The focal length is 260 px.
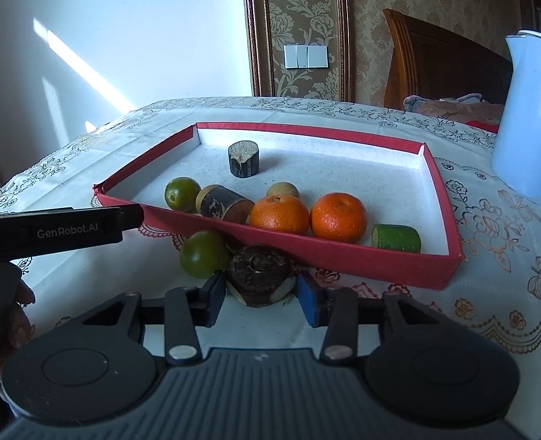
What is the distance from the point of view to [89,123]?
803 mm

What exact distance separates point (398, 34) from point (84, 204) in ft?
4.107

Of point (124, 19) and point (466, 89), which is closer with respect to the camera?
point (124, 19)

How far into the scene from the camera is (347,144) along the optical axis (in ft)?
0.995

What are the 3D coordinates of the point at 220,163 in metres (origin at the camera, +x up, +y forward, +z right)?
(0.070, 0.323, -0.062)

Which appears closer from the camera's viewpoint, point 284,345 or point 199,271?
point 284,345

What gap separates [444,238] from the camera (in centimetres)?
17.3

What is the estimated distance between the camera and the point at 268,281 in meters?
0.137

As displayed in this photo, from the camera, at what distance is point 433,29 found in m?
0.885

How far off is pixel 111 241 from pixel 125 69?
93.5 centimetres

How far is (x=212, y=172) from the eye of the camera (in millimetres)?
304

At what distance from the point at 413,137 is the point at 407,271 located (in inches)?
12.61

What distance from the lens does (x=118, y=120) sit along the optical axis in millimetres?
632

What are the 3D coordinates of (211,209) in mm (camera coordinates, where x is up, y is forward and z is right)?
(8, 197, -44)

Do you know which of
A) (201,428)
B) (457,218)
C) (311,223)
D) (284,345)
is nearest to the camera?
(201,428)

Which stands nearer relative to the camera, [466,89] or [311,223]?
[311,223]

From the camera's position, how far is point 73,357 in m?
0.044

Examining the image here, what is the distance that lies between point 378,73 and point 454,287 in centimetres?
117.7

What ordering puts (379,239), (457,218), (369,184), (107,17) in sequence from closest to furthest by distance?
(379,239), (457,218), (369,184), (107,17)

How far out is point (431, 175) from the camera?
0.770ft

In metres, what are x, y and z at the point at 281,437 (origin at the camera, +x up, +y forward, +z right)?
(-0.037, 0.034, 0.002)

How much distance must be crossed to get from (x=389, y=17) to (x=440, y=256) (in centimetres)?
122.3

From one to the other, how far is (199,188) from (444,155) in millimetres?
342
